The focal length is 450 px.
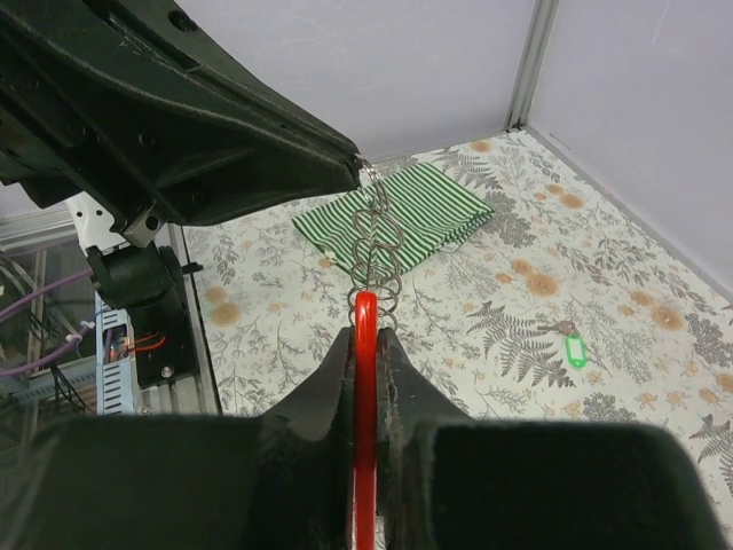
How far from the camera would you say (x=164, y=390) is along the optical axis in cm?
53.4

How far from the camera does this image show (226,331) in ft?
1.937

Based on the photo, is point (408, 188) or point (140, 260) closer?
point (140, 260)

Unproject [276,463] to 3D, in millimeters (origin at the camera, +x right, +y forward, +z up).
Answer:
(-7, 33, -13)

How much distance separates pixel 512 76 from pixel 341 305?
632mm

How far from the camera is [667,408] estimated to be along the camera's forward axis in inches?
20.76

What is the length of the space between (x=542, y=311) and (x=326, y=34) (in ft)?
1.783

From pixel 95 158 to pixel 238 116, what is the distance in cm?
6.6

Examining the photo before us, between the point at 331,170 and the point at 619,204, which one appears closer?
the point at 331,170

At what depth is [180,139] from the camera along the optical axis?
0.166 metres

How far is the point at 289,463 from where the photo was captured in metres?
0.035

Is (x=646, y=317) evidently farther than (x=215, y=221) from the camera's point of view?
Yes

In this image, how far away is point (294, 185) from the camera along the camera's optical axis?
0.552ft

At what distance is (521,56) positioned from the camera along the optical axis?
88.8cm

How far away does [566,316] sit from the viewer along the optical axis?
2.021 feet

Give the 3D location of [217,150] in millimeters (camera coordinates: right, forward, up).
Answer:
(-56, 164, 48)
